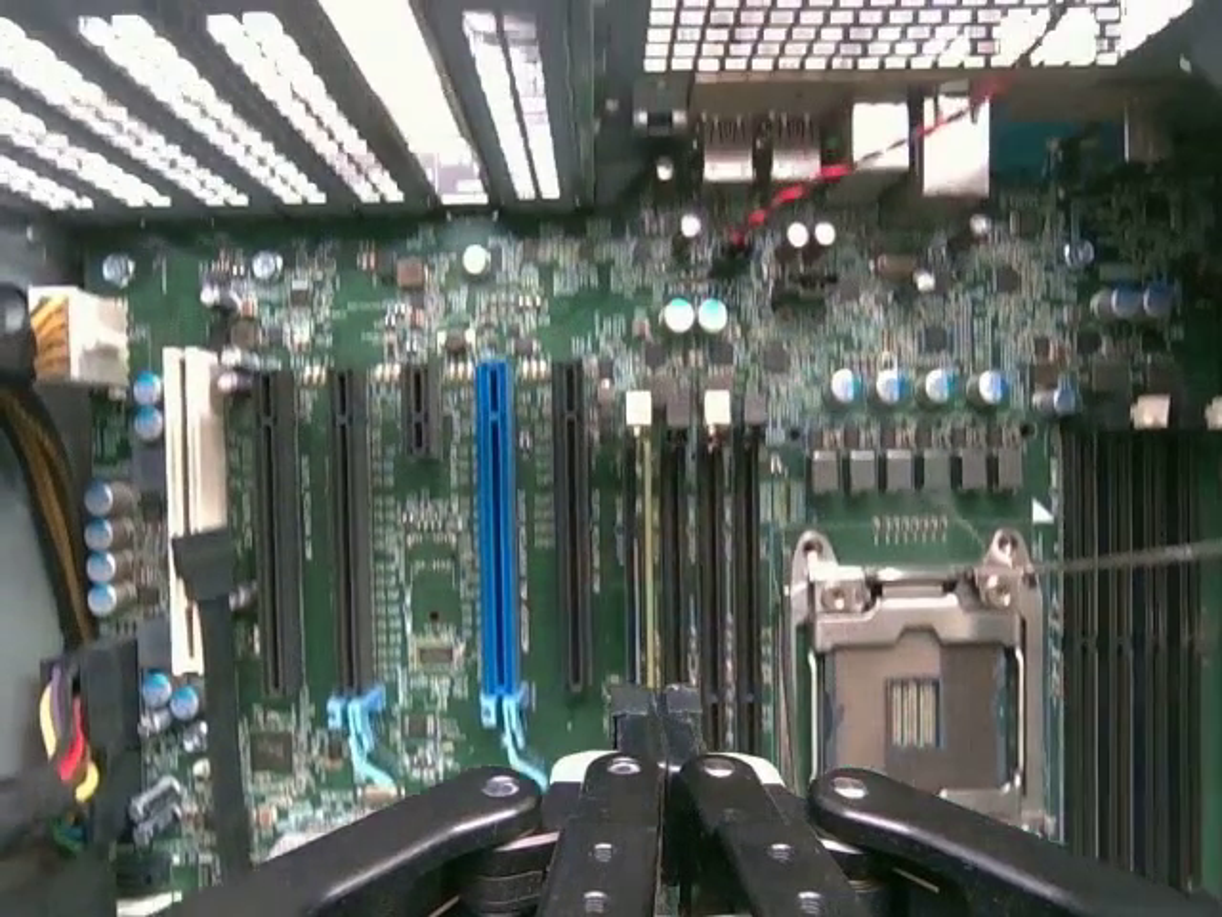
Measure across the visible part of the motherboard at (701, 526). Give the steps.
Real size ~ 27.4 cm
Edges: (91, 565), (1060, 504)
Apparent size = sqrt((1060 - 91)**2 + (565 - 504)**2) = 971 px
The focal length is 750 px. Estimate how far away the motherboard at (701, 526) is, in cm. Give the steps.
Depth = focal length * real size / apparent size = 750 * 27.4 / 971 = 21.2 cm
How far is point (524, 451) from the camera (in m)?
0.214
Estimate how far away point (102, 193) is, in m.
0.190
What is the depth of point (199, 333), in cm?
21.2
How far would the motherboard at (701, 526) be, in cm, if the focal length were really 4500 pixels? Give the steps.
Depth = focal length * real size / apparent size = 4500 * 27.4 / 971 = 127.0 cm
